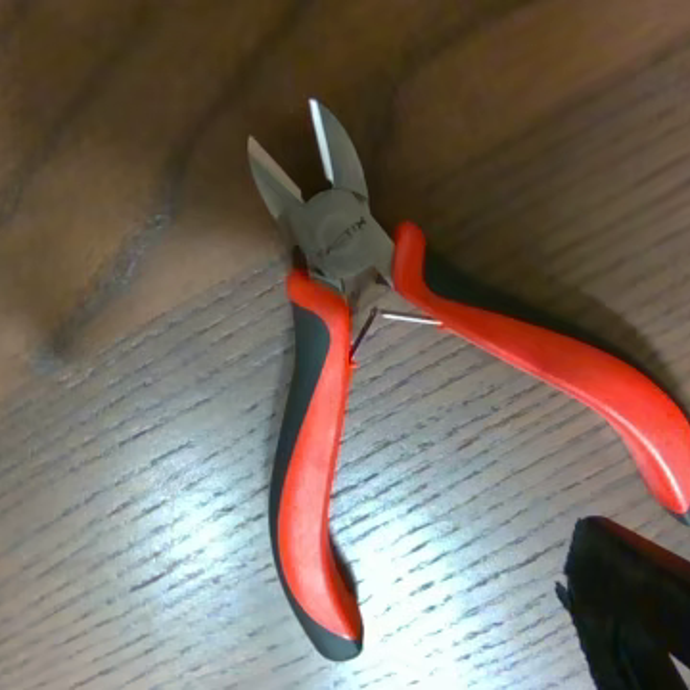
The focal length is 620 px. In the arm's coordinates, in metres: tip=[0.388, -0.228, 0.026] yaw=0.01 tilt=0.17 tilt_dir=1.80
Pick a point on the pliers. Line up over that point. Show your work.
Pliers: pixel (355, 257)
Spot straight below the gripper: (267, 489)
Gap right in the picture ≈ 0.014 m
Gap up in the picture ≈ 0.044 m
Picture right, in the arm's axes = (cos(yaw), sin(yaw)) = (cos(0.01), sin(0.01)) = (1.000, 0.010)
Picture up, in the arm's axes = (-sin(yaw), cos(yaw)) = (-0.010, 1.000)
Move = gap right · picture right + gap up · picture up = 0.014 · (1.000, 0.010) + 0.044 · (-0.010, 1.000) = (0.014, 0.044) m
Goal = tip + move = (0.388, -0.228) + (0.014, 0.044) = (0.402, -0.184) m
Length of the move = √(0.014² + 0.044²) = 0.046 m
Lined up already (within 0.02 m)? 0.046 ≥ 0.02, so no
